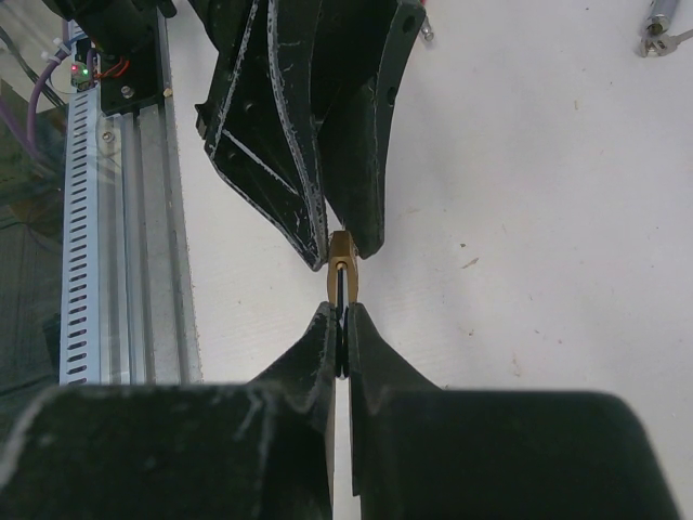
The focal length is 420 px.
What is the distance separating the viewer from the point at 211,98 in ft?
0.665

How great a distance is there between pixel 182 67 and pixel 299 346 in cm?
47.3

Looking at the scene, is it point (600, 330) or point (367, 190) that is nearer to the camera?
point (367, 190)

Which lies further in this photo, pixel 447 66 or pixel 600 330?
pixel 447 66

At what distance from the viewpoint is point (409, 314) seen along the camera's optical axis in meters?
0.329

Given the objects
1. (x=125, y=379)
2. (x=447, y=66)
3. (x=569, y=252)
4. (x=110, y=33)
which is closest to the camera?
(x=569, y=252)

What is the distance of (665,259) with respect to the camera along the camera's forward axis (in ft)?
1.030

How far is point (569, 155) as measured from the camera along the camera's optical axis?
0.358 metres

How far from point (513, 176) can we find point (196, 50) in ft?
1.234

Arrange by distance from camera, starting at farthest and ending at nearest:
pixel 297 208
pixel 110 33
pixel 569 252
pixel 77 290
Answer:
pixel 110 33 → pixel 77 290 → pixel 569 252 → pixel 297 208

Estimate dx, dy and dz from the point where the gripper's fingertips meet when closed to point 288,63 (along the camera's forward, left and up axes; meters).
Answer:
(0.015, 0.022, 0.096)

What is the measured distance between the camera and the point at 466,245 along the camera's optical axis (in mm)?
343

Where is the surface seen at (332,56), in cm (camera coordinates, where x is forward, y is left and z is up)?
(19.4, 0.7, 9.5)

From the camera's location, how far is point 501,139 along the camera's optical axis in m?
0.374

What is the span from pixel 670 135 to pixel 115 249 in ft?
1.652

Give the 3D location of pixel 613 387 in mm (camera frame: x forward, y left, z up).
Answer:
(289, -184, -86)

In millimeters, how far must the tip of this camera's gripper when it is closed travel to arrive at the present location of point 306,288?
204

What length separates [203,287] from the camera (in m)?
0.366

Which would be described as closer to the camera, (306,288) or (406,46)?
(406,46)

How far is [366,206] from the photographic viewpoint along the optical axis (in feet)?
0.711

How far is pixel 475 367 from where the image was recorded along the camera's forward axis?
1.009ft

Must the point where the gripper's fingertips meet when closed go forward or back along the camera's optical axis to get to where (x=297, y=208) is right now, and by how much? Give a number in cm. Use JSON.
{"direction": "forward", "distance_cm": 5.1}

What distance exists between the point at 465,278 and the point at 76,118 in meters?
0.460

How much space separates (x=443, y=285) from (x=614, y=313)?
12.4 centimetres

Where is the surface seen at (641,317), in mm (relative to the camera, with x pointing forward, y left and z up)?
(302, -212, -40)

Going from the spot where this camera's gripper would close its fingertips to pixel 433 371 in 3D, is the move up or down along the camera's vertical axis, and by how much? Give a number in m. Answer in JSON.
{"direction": "down", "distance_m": 0.062}

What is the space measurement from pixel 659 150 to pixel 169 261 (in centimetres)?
43.5
